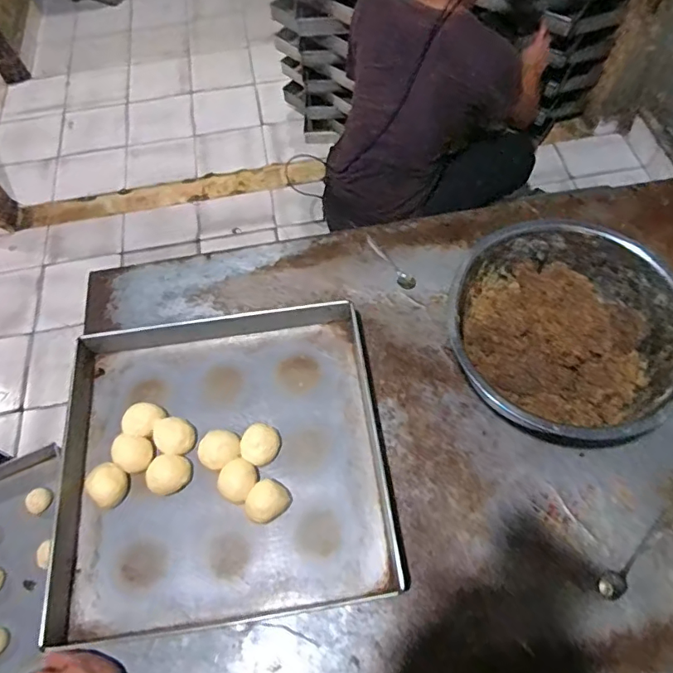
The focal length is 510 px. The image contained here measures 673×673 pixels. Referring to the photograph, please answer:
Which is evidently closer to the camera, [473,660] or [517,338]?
[473,660]

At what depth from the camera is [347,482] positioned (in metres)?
0.749

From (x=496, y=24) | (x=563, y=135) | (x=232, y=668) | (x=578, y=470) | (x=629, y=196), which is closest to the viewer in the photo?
(x=232, y=668)

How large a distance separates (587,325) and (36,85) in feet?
8.378

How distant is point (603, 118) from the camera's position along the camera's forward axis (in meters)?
2.035

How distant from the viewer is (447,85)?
1312 millimetres

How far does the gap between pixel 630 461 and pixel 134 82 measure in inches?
102.79

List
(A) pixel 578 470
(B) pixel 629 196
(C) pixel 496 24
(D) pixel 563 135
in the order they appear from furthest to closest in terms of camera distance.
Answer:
1. (D) pixel 563 135
2. (C) pixel 496 24
3. (B) pixel 629 196
4. (A) pixel 578 470

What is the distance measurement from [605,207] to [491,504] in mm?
639

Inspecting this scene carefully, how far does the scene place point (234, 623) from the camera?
0.679 m

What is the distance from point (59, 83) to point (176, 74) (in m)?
0.526

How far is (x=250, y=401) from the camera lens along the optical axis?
813 mm

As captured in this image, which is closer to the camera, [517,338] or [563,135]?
[517,338]

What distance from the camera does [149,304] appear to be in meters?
0.908

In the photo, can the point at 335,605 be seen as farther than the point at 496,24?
No

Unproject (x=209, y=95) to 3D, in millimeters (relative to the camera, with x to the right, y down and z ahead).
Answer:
(-574, -1086, 2278)

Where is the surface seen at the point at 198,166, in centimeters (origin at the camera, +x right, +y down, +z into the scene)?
(-60.9, -75.2, 223.0)

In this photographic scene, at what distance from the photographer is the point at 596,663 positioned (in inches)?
25.55

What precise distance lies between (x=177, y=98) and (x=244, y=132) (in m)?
0.515

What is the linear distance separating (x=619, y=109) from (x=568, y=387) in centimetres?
175.6

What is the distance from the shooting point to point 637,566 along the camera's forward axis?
27.11 inches

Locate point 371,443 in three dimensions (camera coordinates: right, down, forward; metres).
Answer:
(0.053, 0.163, 0.767)

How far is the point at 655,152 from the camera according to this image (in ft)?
6.513
